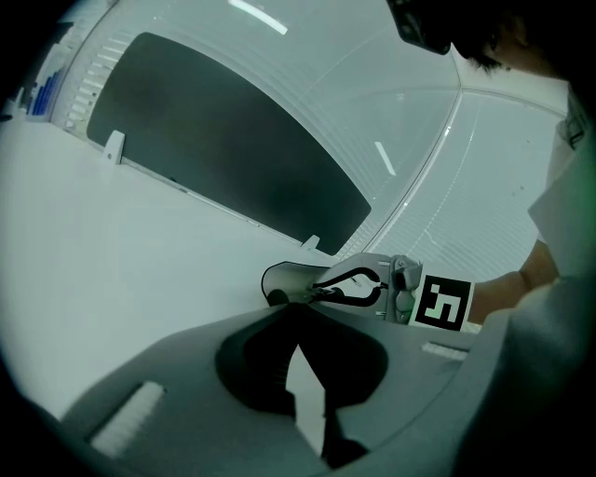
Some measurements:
Which lies at the greater depth: the point at (413, 289) or the point at (371, 233)?
Answer: The point at (371, 233).
Say which is more distant from the camera: the point at (241, 150) or the point at (269, 160).
Answer: The point at (269, 160).
depth from camera for the point at (413, 163)
Answer: 54.4 centimeters.
If you measured from the camera, would the point at (394, 278) or the point at (294, 170) be closer?
Answer: The point at (394, 278).
How far apart are the point at (413, 163) and the point at (294, 170) in real space, point to point?
Answer: 64.8 centimeters.
